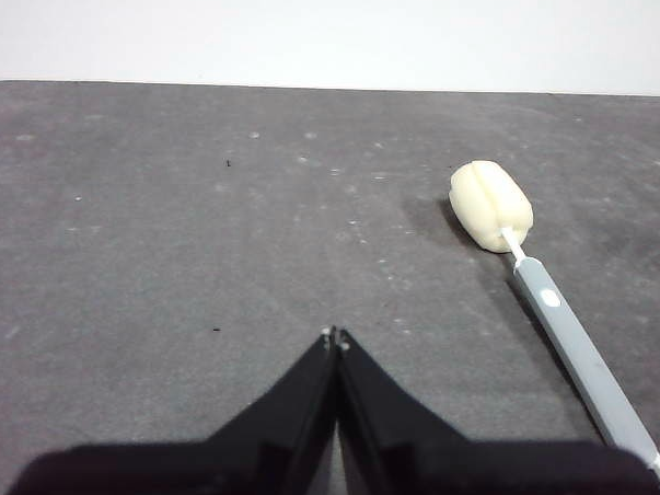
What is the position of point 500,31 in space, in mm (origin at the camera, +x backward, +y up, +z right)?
(-709, 309, 243)

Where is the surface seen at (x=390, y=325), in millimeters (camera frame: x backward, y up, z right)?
(-315, -50, 38)

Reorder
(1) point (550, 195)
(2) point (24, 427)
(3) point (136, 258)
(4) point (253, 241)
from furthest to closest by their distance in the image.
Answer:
(1) point (550, 195) > (4) point (253, 241) > (3) point (136, 258) > (2) point (24, 427)

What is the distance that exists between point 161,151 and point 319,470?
46.5 cm

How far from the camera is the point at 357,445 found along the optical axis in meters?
0.094

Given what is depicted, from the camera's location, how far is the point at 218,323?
1.004 feet

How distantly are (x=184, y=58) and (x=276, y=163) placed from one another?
0.925ft

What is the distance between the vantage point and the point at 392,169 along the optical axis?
1.699 feet

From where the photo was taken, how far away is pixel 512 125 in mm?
657

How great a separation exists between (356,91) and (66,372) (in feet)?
1.920

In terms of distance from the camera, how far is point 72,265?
0.344m

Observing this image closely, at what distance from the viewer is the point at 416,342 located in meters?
0.304

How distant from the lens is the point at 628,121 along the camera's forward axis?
27.65 inches

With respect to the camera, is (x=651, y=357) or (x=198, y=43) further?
(x=198, y=43)

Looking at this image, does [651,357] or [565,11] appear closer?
[651,357]

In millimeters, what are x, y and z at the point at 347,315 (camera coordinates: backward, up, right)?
(-320, -44, 11)

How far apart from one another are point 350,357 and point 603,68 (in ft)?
2.703

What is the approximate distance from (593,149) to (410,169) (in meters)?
0.252

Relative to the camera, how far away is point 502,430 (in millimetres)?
254

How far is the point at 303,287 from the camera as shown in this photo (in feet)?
1.119

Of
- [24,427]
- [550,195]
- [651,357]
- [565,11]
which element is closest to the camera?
[24,427]

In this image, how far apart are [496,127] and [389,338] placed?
1.438 ft

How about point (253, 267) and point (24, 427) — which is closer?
point (24, 427)
